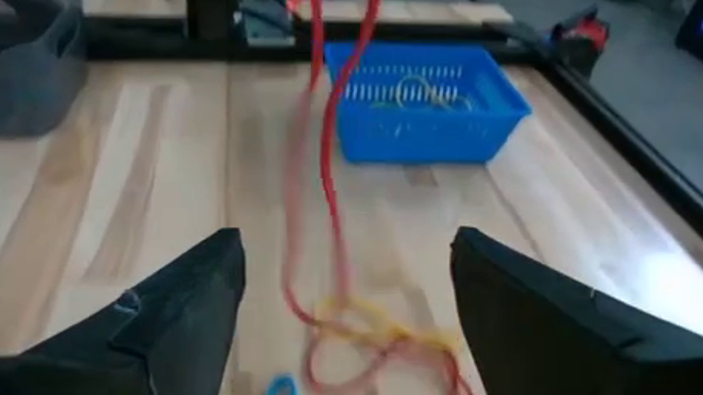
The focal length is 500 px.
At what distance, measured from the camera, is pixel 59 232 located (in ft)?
1.03

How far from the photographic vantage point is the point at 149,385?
0.186 feet

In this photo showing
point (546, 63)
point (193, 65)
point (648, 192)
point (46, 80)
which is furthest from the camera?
point (546, 63)

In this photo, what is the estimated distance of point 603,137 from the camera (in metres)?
0.49

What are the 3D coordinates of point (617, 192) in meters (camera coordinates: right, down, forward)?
(0.216, -0.004, 0.425)

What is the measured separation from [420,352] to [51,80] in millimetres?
333

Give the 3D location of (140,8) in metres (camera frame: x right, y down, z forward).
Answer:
(-0.248, -0.223, 0.557)

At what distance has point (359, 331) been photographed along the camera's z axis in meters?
0.29

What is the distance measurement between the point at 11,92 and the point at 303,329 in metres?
0.28

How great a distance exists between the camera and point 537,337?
3.09 inches

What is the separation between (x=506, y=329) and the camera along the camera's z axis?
0.09 metres

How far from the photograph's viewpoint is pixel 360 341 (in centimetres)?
28.9

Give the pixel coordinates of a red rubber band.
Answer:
(329, 126)

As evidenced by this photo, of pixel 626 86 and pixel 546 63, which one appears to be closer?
pixel 546 63

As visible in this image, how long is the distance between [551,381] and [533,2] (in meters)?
3.42

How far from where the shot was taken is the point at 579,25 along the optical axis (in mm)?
1853

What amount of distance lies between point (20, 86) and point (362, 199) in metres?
0.27
